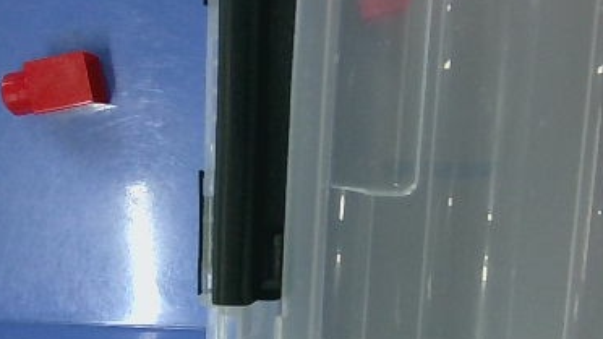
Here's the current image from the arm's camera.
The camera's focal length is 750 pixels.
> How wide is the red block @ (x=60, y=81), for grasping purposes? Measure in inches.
1.2
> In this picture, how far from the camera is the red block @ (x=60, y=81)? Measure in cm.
44.6
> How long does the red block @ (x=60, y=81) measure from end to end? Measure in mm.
60
